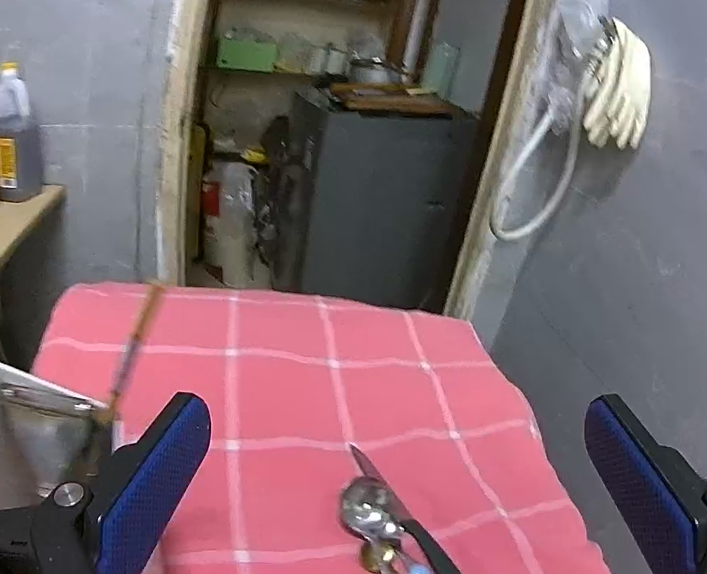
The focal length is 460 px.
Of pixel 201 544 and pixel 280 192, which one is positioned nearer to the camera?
pixel 201 544

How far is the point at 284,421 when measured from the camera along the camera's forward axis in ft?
1.270

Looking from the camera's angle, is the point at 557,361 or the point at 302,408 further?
the point at 557,361

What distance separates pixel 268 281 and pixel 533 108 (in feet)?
4.602

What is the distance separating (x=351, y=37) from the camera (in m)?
1.938

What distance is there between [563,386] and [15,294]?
125.5 cm

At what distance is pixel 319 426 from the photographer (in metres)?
0.395

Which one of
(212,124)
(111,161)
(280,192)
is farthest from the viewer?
(212,124)

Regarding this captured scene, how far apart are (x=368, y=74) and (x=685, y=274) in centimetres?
119.6

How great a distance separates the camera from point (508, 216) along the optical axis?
1003 millimetres

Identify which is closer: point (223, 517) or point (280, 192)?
point (223, 517)

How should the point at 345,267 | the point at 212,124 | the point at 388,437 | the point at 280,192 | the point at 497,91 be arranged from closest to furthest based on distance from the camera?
1. the point at 388,437
2. the point at 497,91
3. the point at 345,267
4. the point at 280,192
5. the point at 212,124

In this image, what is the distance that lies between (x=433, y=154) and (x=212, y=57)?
1.157 m

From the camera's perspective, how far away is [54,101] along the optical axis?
67.1 cm

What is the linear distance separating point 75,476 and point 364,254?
126.9 centimetres

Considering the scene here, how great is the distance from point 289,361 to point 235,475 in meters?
0.141

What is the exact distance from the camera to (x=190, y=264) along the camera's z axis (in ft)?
6.127

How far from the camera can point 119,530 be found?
67 millimetres

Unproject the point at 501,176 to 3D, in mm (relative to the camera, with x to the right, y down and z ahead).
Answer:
(330, -248, 962)

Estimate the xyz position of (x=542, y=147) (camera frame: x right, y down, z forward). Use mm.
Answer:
(412, -305, 903)

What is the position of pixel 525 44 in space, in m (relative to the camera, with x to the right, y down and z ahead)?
(0.366, -0.528, 0.835)

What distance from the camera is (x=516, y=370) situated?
1089mm

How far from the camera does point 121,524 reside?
0.222 feet
